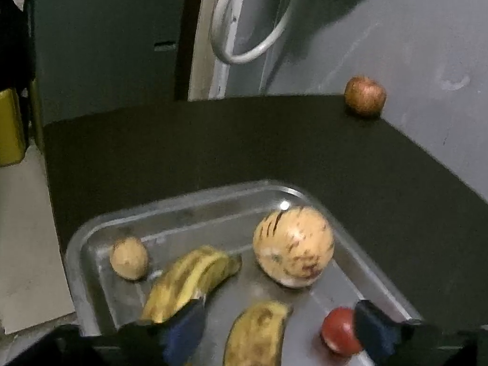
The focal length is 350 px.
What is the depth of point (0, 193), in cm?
112.6
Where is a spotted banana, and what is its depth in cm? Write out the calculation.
Pixel: (253, 352)
Opposite edges: (225, 347), (282, 354)
Apparent size = √((282 − 225)² + (354 − 347)²) = 57 px
True size ≈ 3.0 cm
Depth = focal length × true size ÷ apparent size = 350 × 3.0 ÷ 57 = 18.4 cm
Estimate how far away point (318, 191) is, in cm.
34.5
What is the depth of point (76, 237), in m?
0.213
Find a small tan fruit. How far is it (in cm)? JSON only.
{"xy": [128, 256], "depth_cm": 20.3}
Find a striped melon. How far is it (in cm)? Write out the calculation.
Pixel: (293, 245)
Opposite edges: (265, 274), (323, 216)
Apparent size = √((323 − 265)² + (274 − 216)²) = 82 px
True size ≈ 5.6 cm
Depth = focal length × true size ÷ apparent size = 350 × 5.6 ÷ 82 = 23.9 cm
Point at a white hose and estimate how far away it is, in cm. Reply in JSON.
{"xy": [219, 23], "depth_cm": 48.4}
